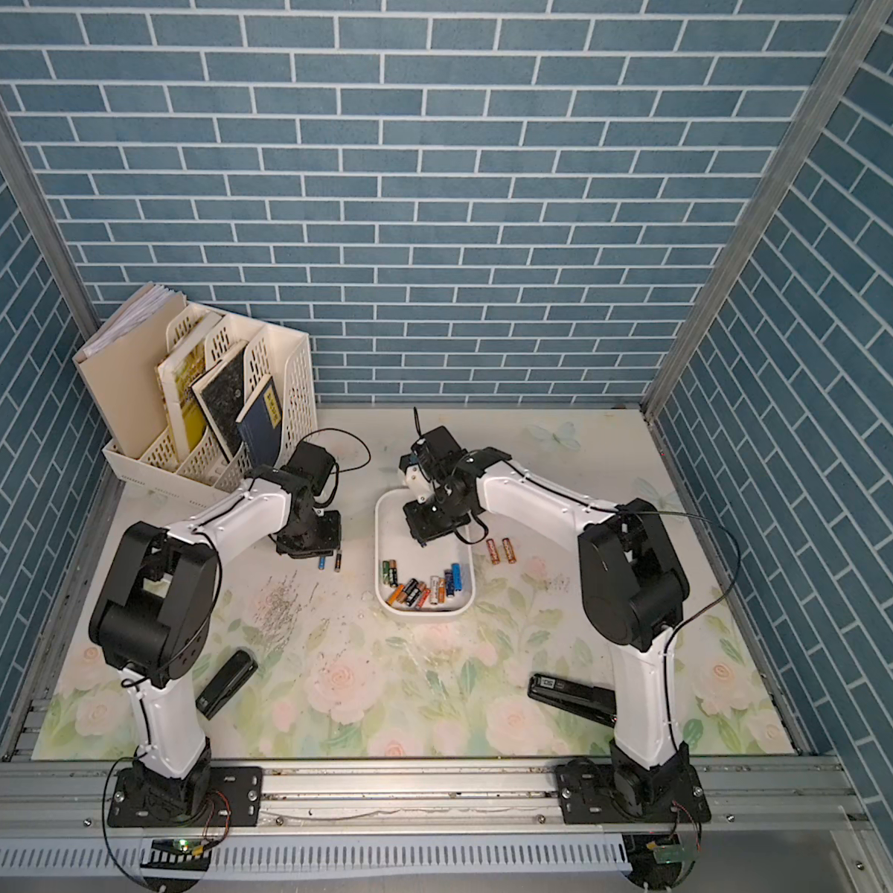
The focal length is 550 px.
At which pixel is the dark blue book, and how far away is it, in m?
(263, 420), 1.042 m
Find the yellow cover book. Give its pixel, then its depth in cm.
(185, 417), 99.6 cm
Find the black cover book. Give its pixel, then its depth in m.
(219, 393), 0.993 m
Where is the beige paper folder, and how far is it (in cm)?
(119, 360), 90.6 cm
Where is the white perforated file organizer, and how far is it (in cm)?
(237, 388), 101.9 cm
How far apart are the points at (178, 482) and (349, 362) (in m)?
0.43
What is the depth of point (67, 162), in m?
0.86
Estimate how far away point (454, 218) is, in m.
0.93
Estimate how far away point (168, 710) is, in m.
0.56
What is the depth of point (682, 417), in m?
1.17
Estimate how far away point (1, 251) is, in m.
0.84
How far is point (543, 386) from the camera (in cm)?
123.1
